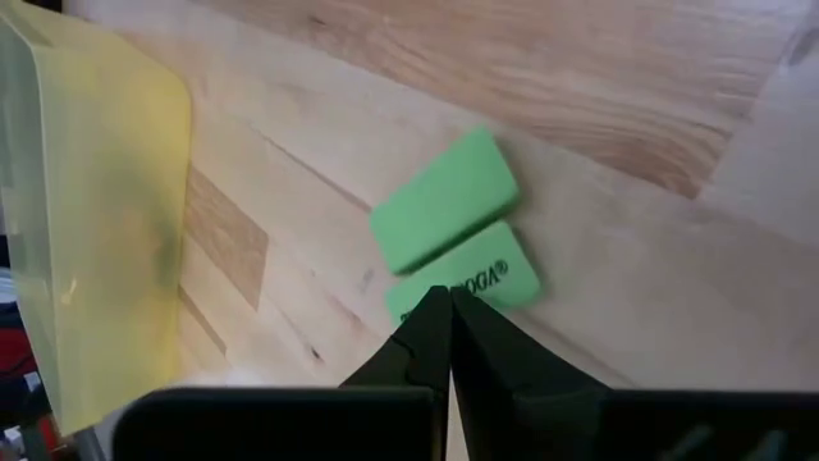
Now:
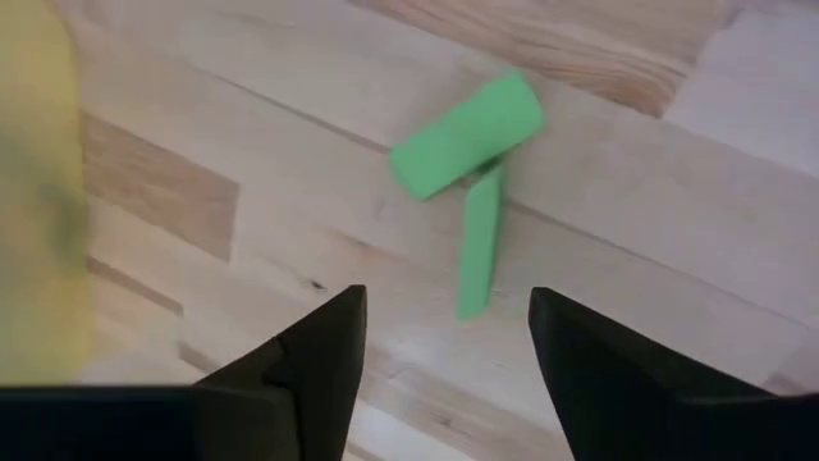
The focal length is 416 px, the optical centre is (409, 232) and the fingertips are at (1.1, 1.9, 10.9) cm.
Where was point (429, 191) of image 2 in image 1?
[400, 264]
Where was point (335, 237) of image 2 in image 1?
[333, 304]
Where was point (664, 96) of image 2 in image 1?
[701, 168]
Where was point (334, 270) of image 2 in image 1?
[330, 341]
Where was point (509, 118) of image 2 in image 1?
[477, 183]
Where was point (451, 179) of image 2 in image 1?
[421, 254]
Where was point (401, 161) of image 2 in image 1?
[380, 226]
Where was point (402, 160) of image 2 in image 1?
[381, 224]
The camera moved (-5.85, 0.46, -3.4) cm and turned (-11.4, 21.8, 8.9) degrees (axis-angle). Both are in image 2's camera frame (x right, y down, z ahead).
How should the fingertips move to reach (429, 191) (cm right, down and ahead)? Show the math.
Same point in image 1: (400, 264)
Lens distortion: small
Corrected for the turn = (400, 264) rotated by (11.4, -21.8, -8.9) degrees = (231, 194)
Parallax in x = 231 − 429 = -198 px
Pixels from centre = 231 − 409 = -178 px
Depth = (focal length × move right − pixels from centre × move ahead) ÷ parallax = (416 × (-5.85) − (-178) × (-3.4)) ÷ (-198) = (-2433.6 − 605.2) ÷ (-198) = -3038.8 ÷ (-198) = 15.3 cm
Right of the camera = (x − centre x) × depth ÷ focal length = (429 − 409) × 15.3 ÷ 416 = 0.7 cm
Down from the camera = (y − centre y) × depth ÷ focal length = (191 − 232) × 15.3 ÷ 416 = -1.5 cm
Offset = (right, down, depth) − fingertips = (0.7, -1.5, 15.3) − (1.1, 1.9, 10.9) = (-0.4, -3.4, 4.4) cm
Between the fingers? no
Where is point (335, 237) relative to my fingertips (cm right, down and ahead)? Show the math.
Same point in image 1: (333, 304)
Lens distortion: small
Corrected for the turn = (333, 304) rotated by (11.4, -21.8, -8.9) degrees = (159, 250)
Parallax in x = 159 − 335 = -176 px
Pixels from centre = 159 − 409 = -250 px
Depth = (focal length × move right − pixels from centre × move ahead) ÷ parallax = (416 × (-5.85) − (-250) × (-3.4)) ÷ (-176) = (-2433.6 − 850) ÷ (-176) = -3283.6 ÷ (-176) = 18.7 cm
Right of the camera = (x − centre x) × depth ÷ focal length = (335 − 409) × 18.7 ÷ 416 = -3.3 cm
Down from the camera = (y − centre y) × depth ÷ focal length = (237 − 232) × 18.7 ÷ 416 = 0.2 cm
Offset = (right, down, depth) − fingertips = (-3.3, 0.2, 18.7) − (1.1, 1.9, 10.9) = (-4.4, -1.7, 7.8) cm
Between the fingers? no
